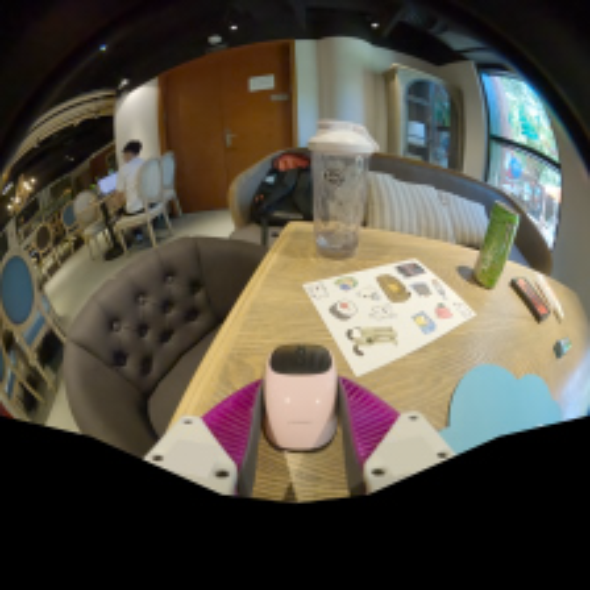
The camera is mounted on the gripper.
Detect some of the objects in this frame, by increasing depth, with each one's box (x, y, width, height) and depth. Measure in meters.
1. white sticker sheet: [303, 258, 174, 119], 0.266 m
2. clear plastic cup: [311, 153, 58, 105], 0.280 m
3. brown tufted armchair: [63, 237, 203, 219], 0.448 m
4. striped cushion: [437, 190, 53, 58], 0.882 m
5. striped cushion: [366, 171, 90, 71], 0.943 m
6. black backpack: [250, 153, 63, 92], 1.053 m

